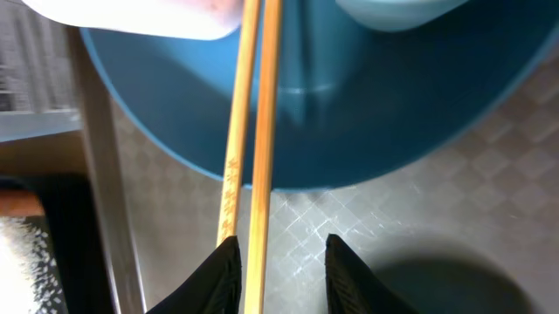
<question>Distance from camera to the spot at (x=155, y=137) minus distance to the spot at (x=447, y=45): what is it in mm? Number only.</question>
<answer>20</answer>
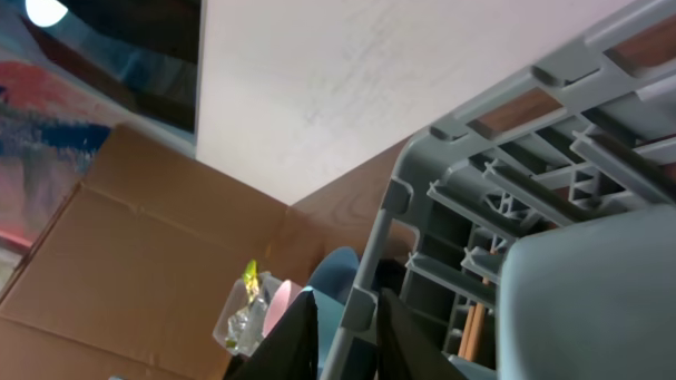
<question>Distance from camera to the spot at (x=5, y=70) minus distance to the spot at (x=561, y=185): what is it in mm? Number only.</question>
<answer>744</answer>
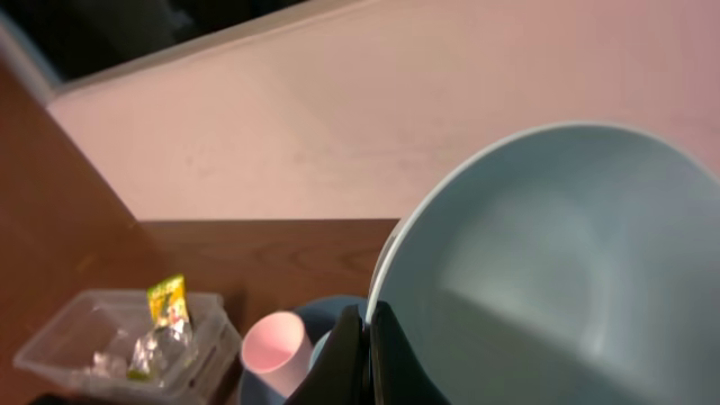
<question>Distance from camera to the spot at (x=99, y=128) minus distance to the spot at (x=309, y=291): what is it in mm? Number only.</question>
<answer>235</answer>
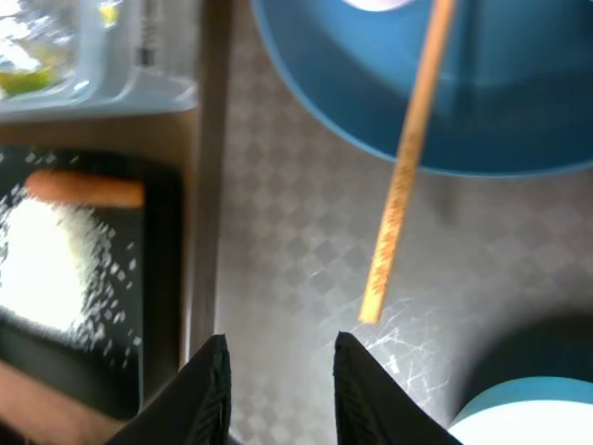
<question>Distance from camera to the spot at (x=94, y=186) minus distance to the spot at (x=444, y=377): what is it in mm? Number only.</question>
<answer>70</answer>
